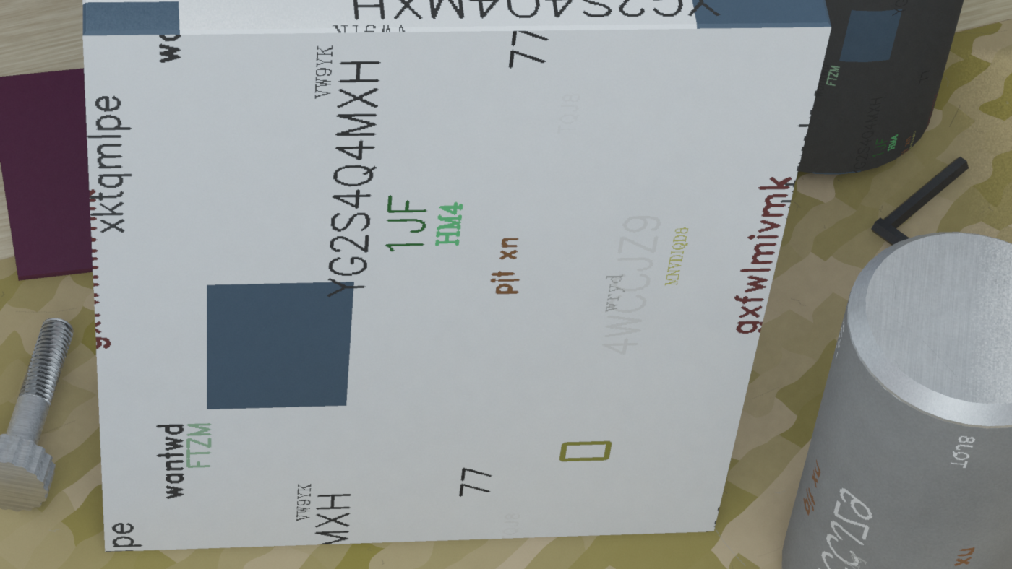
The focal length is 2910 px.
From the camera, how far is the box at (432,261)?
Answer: approximately 75.3 cm
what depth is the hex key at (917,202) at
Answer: approximately 94.7 cm
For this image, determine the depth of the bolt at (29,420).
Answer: approximately 84.7 cm
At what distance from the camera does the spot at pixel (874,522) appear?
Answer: approximately 78.6 cm
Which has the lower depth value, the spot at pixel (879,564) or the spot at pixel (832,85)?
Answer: the spot at pixel (879,564)
